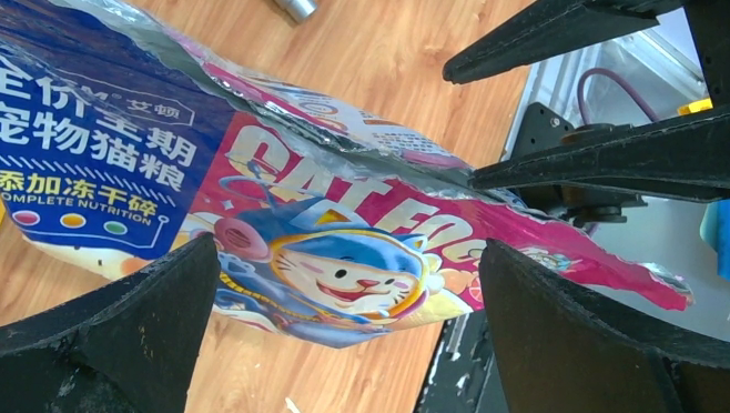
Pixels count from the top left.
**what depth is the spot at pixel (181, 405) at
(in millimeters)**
119mm

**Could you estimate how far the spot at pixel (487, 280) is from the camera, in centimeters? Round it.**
14cm

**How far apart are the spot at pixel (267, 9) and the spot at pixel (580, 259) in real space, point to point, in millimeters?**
376mm

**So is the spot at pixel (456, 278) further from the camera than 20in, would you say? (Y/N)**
N

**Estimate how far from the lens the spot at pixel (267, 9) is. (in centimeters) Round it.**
45cm

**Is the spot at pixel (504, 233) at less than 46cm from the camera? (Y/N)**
Y

